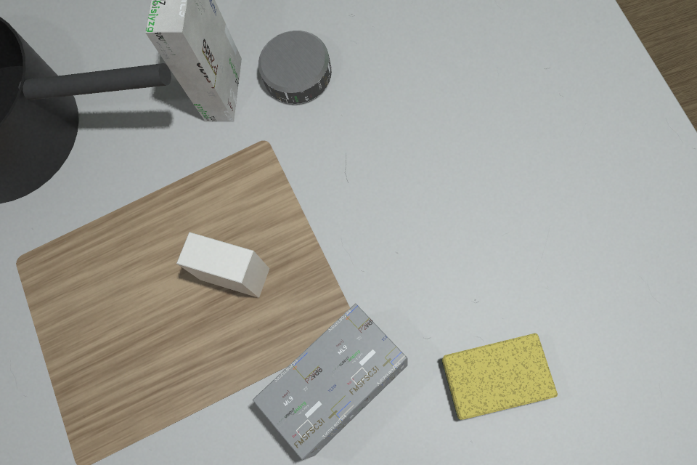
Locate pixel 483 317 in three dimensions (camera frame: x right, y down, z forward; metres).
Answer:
(0.142, 0.089, 0.634)

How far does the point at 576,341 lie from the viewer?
61.7cm

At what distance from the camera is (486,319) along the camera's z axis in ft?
2.076

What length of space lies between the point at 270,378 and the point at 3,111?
48.8cm

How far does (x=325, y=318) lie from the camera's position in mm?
647

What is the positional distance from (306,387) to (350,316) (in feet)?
0.252

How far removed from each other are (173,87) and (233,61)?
9.0 centimetres

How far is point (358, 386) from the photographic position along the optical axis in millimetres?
548

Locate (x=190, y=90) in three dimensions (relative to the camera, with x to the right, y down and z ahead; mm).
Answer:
(-175, -157, 667)

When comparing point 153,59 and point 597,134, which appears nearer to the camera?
point 597,134

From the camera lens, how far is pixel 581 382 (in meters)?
0.605

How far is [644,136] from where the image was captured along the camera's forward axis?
0.677 metres

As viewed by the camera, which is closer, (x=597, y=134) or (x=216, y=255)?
(x=216, y=255)

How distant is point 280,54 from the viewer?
71.4 cm

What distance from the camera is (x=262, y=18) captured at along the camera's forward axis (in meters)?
0.775

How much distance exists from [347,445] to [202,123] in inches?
16.17

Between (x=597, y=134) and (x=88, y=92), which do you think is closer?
(x=88, y=92)
